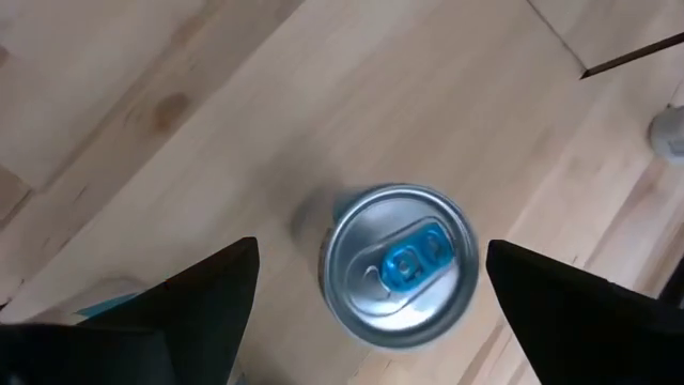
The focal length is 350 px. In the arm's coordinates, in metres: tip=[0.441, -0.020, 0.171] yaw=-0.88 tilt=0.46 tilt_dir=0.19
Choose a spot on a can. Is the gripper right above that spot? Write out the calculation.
Can: pixel (400, 260)
Where the gripper would land: (380, 251)
Gap right in the image ~ 0.006 m
Gap up in the image ~ -0.002 m
Image right, in the arm's axes = (cos(yaw), sin(yaw)) = (cos(-0.88), sin(-0.88)) = (0.637, -0.771)
Image up, in the arm's axes = (-sin(yaw), cos(yaw)) = (0.771, 0.637)
Move = gap right * image right + gap up * image up = 0.006 * (0.637, -0.771) + (-0.002) * (0.771, 0.637) = (0.002, -0.006) m
Target = tip + move = (0.441, -0.020) + (0.002, -0.006) = (0.443, -0.026) m
Distance to move = sqrt(0.002**2 + (-0.006)**2) = 0.006 m
Lined up (within 0.02 m)? 0.006 < 0.02, so yes
